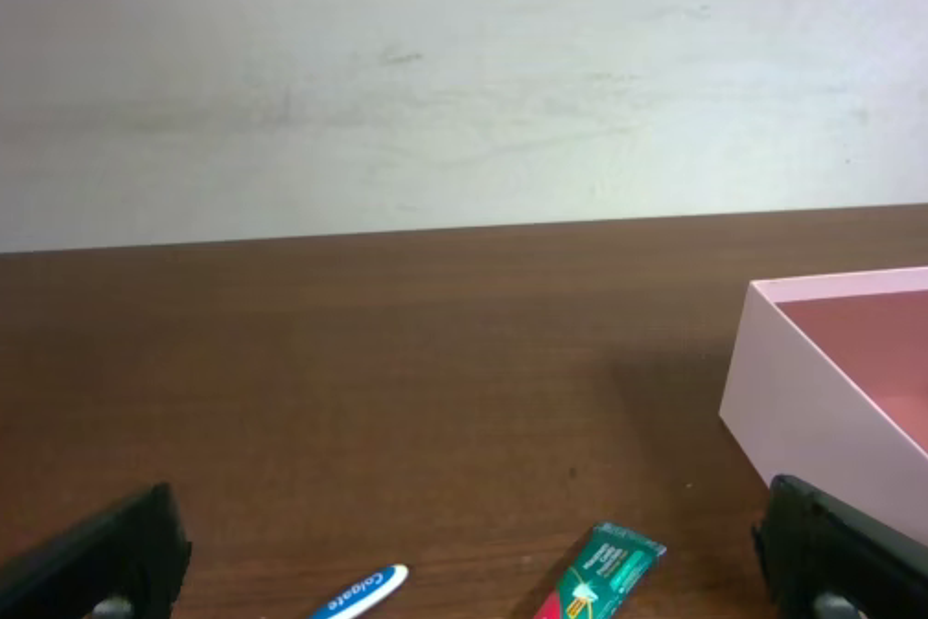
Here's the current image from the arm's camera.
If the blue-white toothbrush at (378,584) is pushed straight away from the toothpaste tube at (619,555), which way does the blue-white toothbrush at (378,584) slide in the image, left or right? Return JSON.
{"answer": "left"}

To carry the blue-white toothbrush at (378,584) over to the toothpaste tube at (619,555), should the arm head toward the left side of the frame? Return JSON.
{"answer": "no"}

